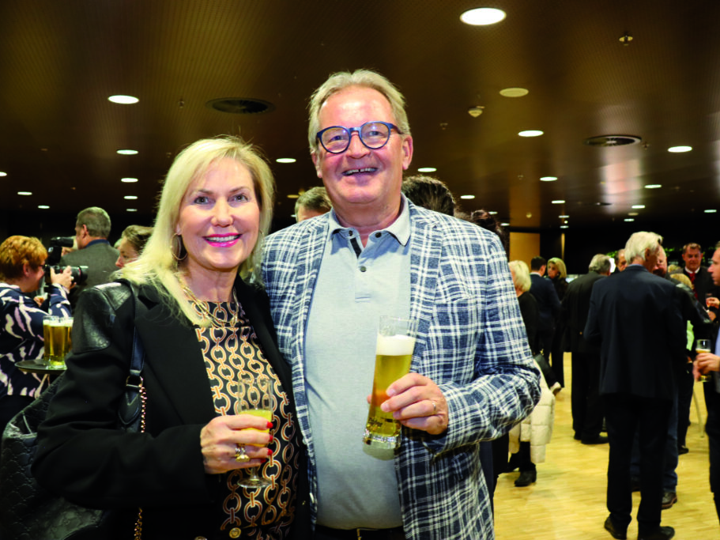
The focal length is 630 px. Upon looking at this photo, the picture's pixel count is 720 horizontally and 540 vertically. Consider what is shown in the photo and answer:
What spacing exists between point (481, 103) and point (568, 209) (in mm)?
10797

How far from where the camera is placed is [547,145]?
27.0ft

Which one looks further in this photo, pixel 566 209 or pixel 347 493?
pixel 566 209

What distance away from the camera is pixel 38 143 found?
323 inches

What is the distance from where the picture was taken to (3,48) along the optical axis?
4706 millimetres

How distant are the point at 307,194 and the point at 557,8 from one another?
6.61ft

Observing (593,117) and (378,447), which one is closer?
(378,447)

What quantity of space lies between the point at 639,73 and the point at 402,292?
4.63m

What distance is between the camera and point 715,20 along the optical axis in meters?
4.18

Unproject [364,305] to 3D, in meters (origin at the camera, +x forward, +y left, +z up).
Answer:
(1.60, -0.01, -0.09)

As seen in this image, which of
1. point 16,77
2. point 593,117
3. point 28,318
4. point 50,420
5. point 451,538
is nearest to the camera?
point 50,420

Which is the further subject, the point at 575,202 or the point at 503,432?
the point at 575,202

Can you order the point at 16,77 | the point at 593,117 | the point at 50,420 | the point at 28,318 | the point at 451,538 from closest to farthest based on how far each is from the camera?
the point at 50,420
the point at 451,538
the point at 28,318
the point at 16,77
the point at 593,117

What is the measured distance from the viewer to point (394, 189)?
5.60 feet

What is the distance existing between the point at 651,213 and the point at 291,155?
39.1 feet

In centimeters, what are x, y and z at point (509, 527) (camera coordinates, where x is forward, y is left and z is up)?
(428, -101, -174)

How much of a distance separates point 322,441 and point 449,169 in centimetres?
876

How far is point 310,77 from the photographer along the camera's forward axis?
5326 mm

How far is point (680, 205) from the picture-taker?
1508cm

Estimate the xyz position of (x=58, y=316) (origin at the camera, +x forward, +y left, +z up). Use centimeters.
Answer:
(355, 172, -27)

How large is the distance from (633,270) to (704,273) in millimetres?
4907

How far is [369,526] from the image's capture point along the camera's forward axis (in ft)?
5.03

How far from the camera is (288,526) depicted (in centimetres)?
148
